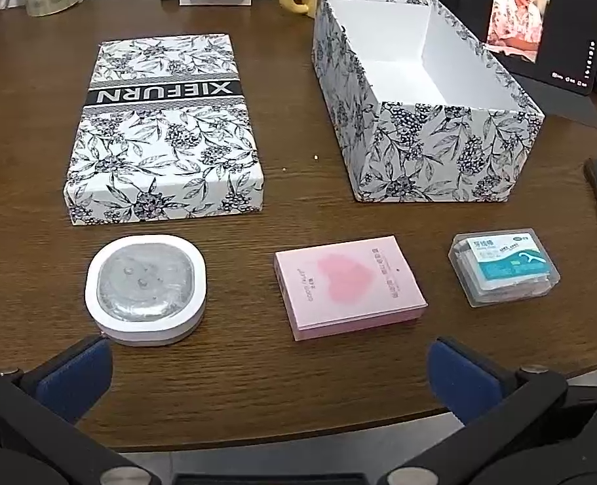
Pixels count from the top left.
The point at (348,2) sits 54.4 cm from the camera.
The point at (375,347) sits 32.6 cm from the camera.
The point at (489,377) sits 10.5 cm from the camera.
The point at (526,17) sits 61.4 cm from the camera.
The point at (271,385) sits 29.9 cm from the camera.
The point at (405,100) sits 54.7 cm from the camera.
